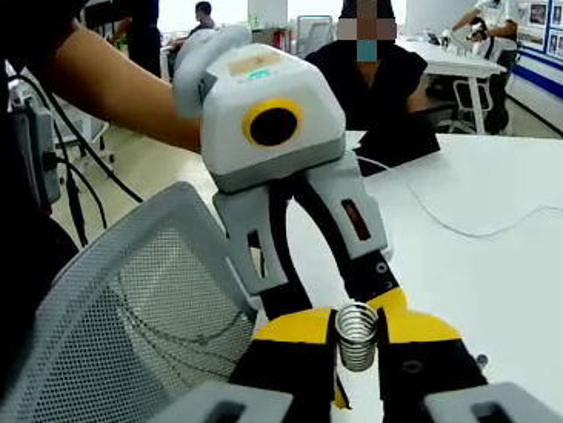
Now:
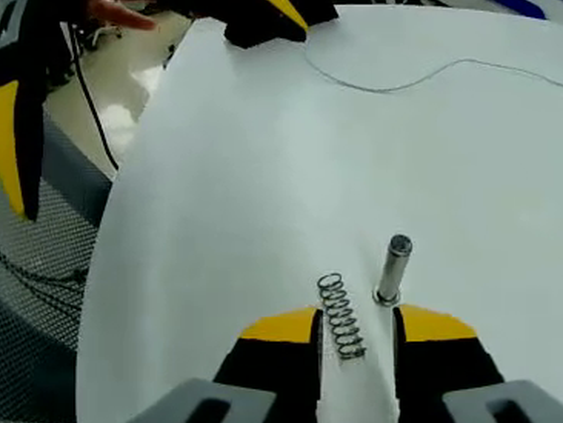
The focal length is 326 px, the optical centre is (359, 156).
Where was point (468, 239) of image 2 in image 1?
[521, 356]
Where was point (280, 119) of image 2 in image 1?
[399, 255]
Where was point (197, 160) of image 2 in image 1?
[338, 281]
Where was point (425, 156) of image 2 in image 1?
[501, 295]
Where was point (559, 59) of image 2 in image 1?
out of view
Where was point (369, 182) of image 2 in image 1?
[462, 313]
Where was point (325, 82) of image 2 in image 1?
[432, 223]
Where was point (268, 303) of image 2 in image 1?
hidden
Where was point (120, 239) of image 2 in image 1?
hidden
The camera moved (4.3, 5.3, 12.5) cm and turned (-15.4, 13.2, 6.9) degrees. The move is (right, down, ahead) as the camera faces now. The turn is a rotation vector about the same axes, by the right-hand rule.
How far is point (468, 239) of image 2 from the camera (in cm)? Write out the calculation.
Match in image 1: (521, 356)
Lens distortion: too large to triangulate
Estimated depth ≈ 22.3 cm
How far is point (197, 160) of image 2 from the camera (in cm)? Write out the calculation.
Match in image 1: (338, 281)
Lens distortion: too large to triangulate
Estimated depth ≈ 27.0 cm
